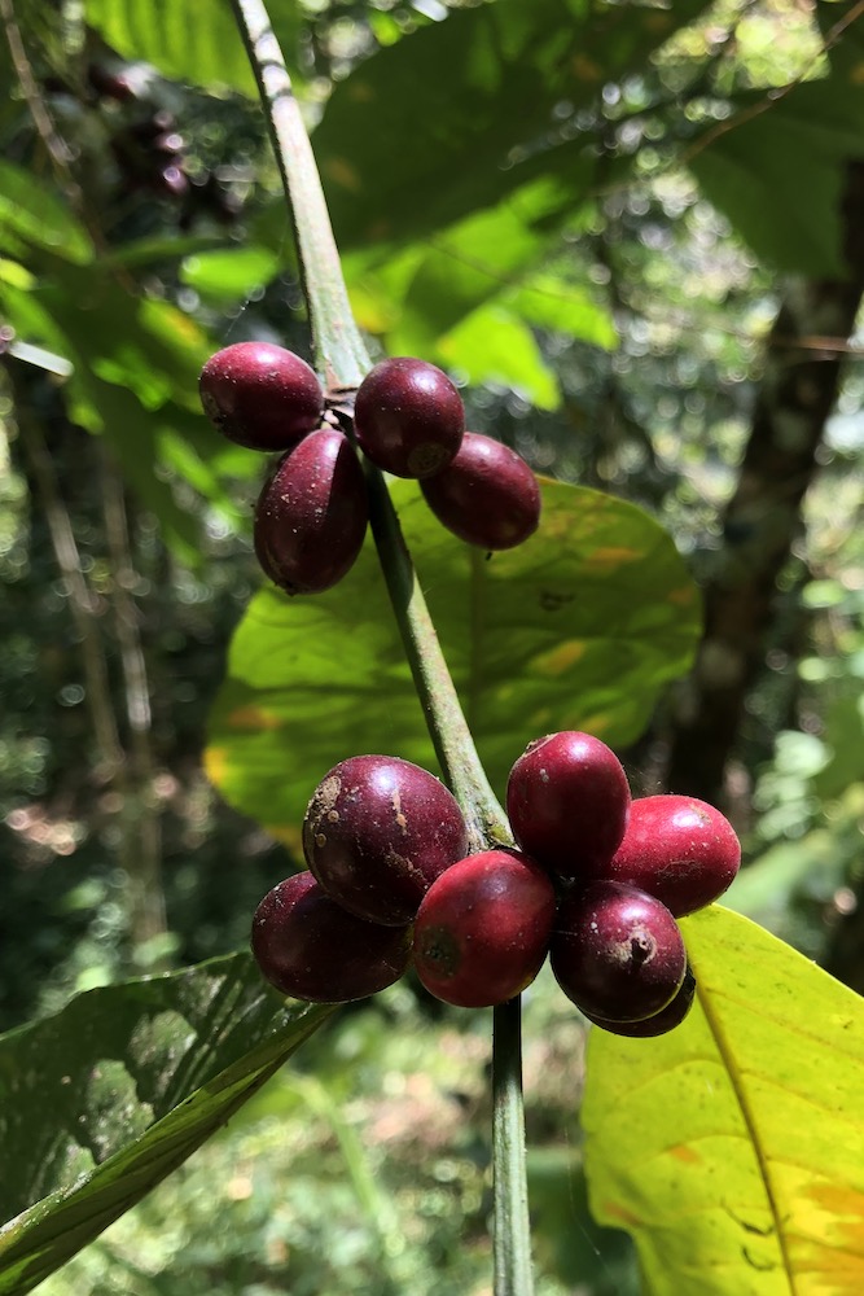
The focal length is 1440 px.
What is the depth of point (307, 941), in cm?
13.2
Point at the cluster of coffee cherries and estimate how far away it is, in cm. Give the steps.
Position in the image: (500, 894)
Edges: (267, 894), (729, 883)
Size in the image = √((729 − 267)² + (894 − 883)²) = 462 px
Physical size ≈ 4.0 cm
Distance from the camera = focal length × physical size ÷ size in the image = 1440 × 4.0 ÷ 462 = 12.5 cm
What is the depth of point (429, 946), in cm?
12.0
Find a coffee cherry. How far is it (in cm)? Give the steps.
Position in the image: (381, 836)
Edges: (375, 922), (387, 756)
Size in the image = √((387 − 375)² + (922 − 756)²) = 166 px
Physical size ≈ 1.4 cm
Distance from the camera = focal length × physical size ÷ size in the image = 1440 × 1.4 ÷ 166 = 12.1 cm
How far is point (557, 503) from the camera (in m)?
0.192
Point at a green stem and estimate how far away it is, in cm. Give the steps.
Position in the image: (434, 675)
Edges: (367, 463), (488, 844)
Size in the image = √((488 − 367)² + (844 − 463)²) = 400 px
Physical size ≈ 3.6 cm
Distance from the camera = focal length × physical size ÷ size in the image = 1440 × 3.6 ÷ 400 = 13.0 cm
